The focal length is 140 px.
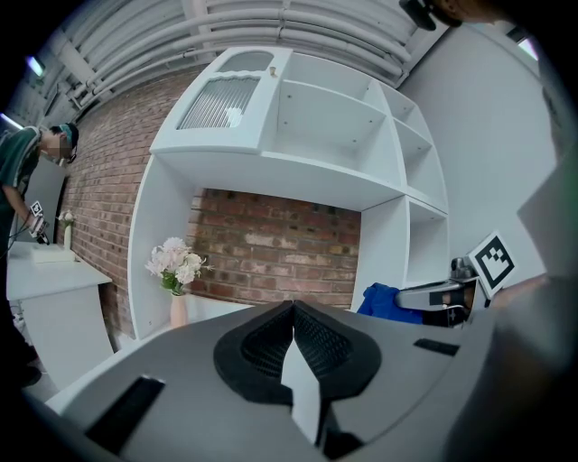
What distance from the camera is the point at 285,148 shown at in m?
0.528

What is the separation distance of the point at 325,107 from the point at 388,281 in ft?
2.048

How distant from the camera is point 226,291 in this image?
1.706ft

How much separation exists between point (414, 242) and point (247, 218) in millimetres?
752

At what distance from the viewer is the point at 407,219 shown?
315 millimetres

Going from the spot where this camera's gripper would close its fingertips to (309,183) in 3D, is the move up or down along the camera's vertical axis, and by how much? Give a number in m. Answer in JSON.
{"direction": "up", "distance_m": 0.193}

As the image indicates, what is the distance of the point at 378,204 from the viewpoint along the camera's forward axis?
17.04 inches

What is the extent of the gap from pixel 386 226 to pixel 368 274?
0.601 ft

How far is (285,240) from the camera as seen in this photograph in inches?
22.53

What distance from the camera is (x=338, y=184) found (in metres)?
0.354

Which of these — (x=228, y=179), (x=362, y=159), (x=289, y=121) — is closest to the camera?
(x=228, y=179)

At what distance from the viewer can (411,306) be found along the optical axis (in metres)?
0.156

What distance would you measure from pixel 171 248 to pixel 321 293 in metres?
0.579

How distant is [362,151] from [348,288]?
2.074 ft

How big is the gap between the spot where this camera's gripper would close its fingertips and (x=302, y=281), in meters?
0.488

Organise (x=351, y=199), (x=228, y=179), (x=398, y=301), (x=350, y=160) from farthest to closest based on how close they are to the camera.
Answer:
(x=350, y=160) → (x=351, y=199) → (x=228, y=179) → (x=398, y=301)

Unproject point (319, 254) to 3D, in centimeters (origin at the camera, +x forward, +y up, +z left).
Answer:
(58.9, -9.4, -11.9)

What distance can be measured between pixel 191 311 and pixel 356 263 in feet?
2.415

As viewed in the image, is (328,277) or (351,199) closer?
(351,199)

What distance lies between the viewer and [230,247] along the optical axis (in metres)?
0.538

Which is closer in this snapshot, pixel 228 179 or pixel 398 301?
pixel 398 301

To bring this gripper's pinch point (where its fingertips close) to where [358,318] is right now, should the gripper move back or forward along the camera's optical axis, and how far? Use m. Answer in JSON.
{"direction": "back", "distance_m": 0.034}

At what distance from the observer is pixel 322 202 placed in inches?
20.07

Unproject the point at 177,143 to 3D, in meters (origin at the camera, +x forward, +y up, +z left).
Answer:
(0.230, 0.208, 0.267)

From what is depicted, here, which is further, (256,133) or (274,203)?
(274,203)

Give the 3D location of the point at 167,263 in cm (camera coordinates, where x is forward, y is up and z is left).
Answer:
(25.1, -7.1, 29.0)

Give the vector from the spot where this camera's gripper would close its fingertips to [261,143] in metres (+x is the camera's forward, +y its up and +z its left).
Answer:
(0.157, 0.252, 0.075)
